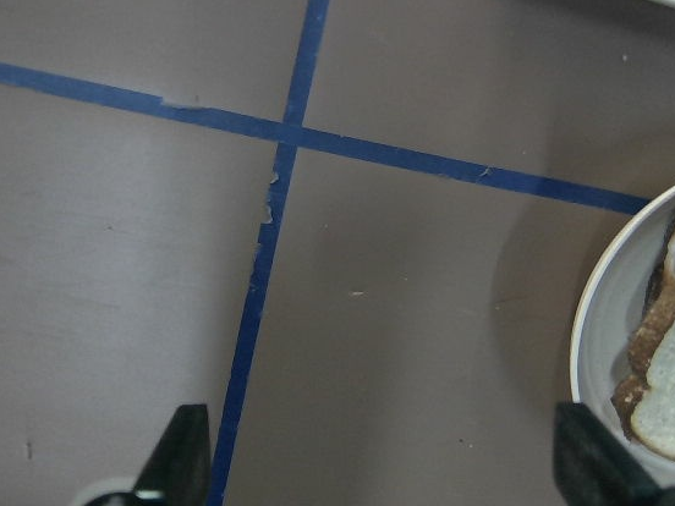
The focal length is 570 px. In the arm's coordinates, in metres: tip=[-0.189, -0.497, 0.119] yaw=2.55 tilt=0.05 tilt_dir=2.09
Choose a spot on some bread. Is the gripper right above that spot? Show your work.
Bread: pixel (667, 402)
Going straight down, the gripper lands at: (345, 289)
Gap right in the picture ≈ 0.158 m
Gap up in the picture ≈ -0.056 m
Picture right, in the arm's axes = (cos(yaw), sin(yaw)) = (cos(2.55), sin(2.55)) = (-0.830, 0.558)
Picture up, in the arm's axes = (-sin(yaw), cos(yaw)) = (-0.558, -0.830)
Move = gap right × picture right + gap up × picture up = 0.158 × (-0.830, 0.558) + (-0.056) × (-0.558, -0.830) = (-0.100, 0.135) m
New position = tip + move = (-0.189, -0.497) + (-0.100, 0.135) = (-0.289, -0.362) m
Length of the move = √((-0.100)² + 0.135²) = 0.168 m
Lined up (within 0.02 m)? 0.168 ≥ 0.02, so no
